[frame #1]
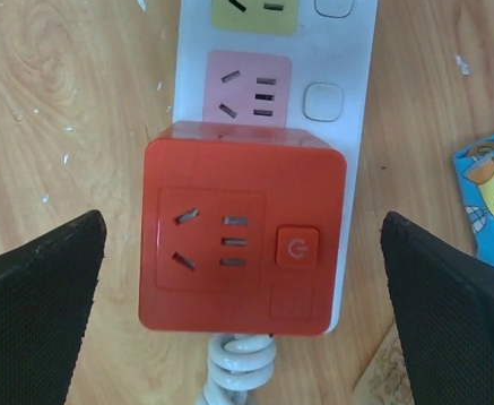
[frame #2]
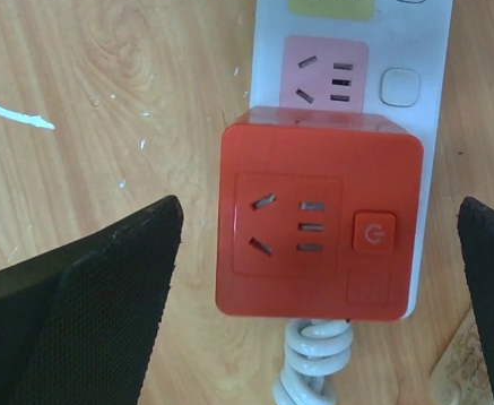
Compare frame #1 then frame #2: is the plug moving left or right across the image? right
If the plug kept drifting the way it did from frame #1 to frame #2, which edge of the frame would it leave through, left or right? right
